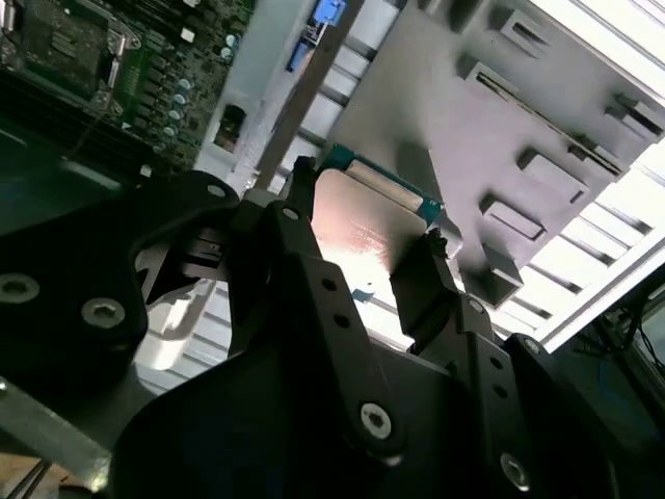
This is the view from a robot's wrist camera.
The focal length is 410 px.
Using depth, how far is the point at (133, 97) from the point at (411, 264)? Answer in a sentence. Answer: The distance separating the point at (133, 97) and the point at (411, 264) is roughly 11 in.
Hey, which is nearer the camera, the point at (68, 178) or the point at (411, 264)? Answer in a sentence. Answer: When the point at (68, 178) and the point at (411, 264) are compared by distance to the camera, the closer is the point at (411, 264).
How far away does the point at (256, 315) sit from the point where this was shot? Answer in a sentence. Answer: The distance between the lens and the point at (256, 315) is 4 in.
